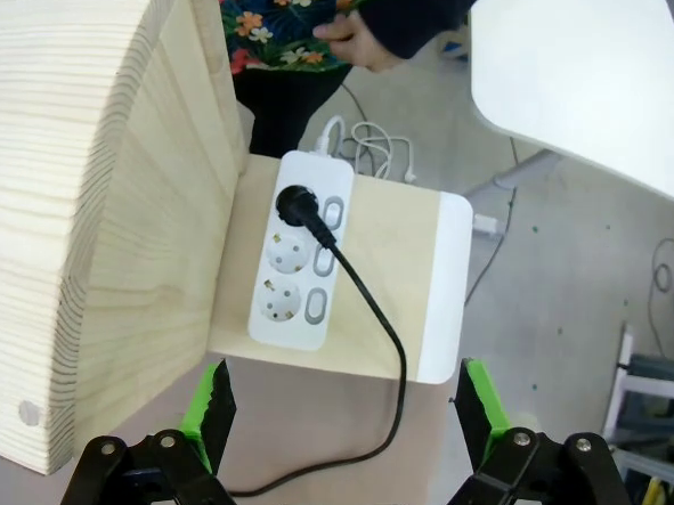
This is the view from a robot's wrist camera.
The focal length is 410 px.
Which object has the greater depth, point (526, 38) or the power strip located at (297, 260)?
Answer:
Point (526, 38).
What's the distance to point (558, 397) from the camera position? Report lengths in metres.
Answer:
1.385 metres.
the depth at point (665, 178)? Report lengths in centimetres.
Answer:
56.5 centimetres.
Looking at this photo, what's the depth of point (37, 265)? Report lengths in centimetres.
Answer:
9.8 centimetres.
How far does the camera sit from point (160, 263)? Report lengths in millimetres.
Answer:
198 millimetres.
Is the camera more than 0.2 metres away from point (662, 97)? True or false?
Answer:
True.
